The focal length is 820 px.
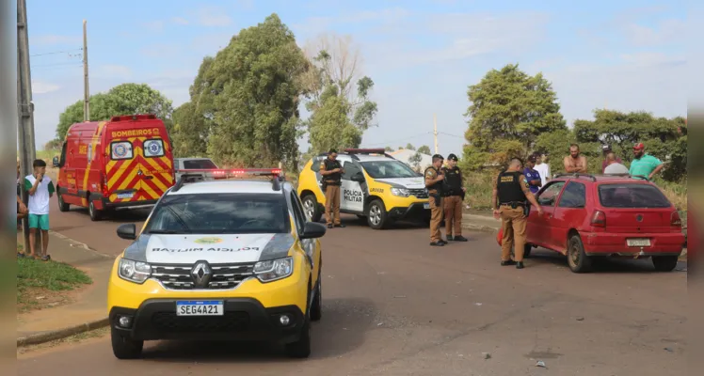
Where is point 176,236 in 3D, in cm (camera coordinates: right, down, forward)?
(-174, 48, 818)

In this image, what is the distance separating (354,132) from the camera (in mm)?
46594

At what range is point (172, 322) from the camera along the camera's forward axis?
7301mm

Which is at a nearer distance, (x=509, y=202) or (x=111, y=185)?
(x=509, y=202)

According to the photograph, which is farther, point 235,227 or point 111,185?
point 111,185

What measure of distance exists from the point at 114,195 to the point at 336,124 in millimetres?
24570

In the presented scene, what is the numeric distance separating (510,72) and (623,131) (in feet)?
19.8

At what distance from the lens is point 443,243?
17.3m

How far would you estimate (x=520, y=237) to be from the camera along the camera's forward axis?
13.9 metres

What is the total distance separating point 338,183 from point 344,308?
34.9 ft

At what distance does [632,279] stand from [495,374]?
20.3 ft

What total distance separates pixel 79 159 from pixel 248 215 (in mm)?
17370

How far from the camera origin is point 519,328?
30.1 feet

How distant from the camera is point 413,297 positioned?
11.3m

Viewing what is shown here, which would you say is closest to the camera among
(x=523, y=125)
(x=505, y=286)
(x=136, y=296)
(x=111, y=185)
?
(x=136, y=296)

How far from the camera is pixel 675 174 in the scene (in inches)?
1073

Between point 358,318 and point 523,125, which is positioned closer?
point 358,318

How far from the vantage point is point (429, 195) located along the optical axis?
17.4 m

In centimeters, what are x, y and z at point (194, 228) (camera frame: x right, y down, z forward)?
(-163, 42, 849)

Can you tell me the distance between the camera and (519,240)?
45.6 ft

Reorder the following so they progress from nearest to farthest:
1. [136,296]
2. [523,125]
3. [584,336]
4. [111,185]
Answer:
[136,296] → [584,336] → [111,185] → [523,125]

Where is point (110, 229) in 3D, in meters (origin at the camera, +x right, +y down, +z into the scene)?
(-6.26, 1.09, 21.38)

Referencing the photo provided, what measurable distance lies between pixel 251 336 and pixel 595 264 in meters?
8.53
